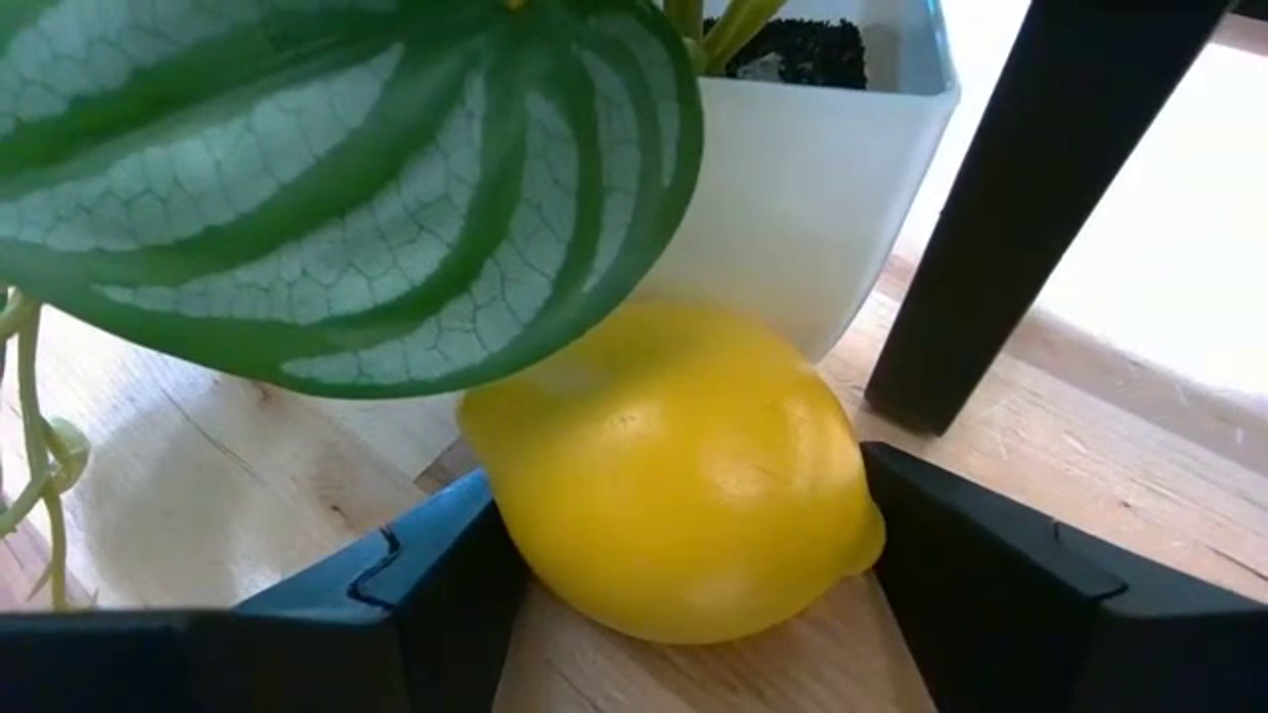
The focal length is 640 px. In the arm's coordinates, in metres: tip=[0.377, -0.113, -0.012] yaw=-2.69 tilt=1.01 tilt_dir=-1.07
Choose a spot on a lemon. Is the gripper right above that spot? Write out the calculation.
Lemon: at (674, 476)
Where the gripper would land: (708, 464)
Error right in the picture ≈ -0.005 m
Error up in the picture ≈ -0.018 m
Picture right, in the arm's axes = (cos(yaw), sin(yaw)) = (cos(-2.69), sin(-2.69)) = (-0.900, -0.436)
Picture up, in the arm's axes = (-sin(yaw), cos(yaw)) = (0.436, -0.900)
Move = error right * picture right + error up * picture up = -0.005 * (-0.900, -0.436) + (-0.018) * (0.436, -0.900) = (-0.003, 0.018) m
Goal = tip + move = (0.377, -0.113) + (-0.003, 0.018) = (0.374, -0.095) m
Distance to move = sqrt((-0.003)^2 + 0.018^2) = 0.018 m
Lined up (within 0.02 m)? 0.018 < 0.02, so yes
